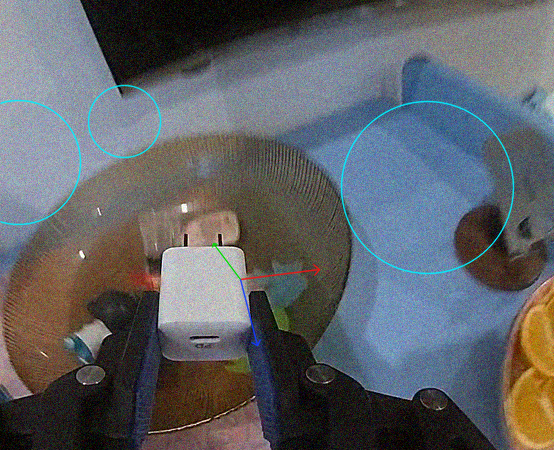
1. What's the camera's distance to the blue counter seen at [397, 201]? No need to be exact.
approx. 36 cm
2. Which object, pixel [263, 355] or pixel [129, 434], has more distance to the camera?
pixel [263, 355]
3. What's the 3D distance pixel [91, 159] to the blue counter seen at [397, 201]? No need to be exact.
approx. 33 cm
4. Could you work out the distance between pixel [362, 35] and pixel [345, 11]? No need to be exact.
approx. 16 cm
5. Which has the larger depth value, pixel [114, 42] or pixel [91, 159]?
pixel [91, 159]
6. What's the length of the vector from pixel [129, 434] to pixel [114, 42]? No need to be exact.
approx. 26 cm
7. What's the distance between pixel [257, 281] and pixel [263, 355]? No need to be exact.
approx. 19 cm
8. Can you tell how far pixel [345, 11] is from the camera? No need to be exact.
approx. 29 cm
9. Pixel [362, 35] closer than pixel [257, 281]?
no
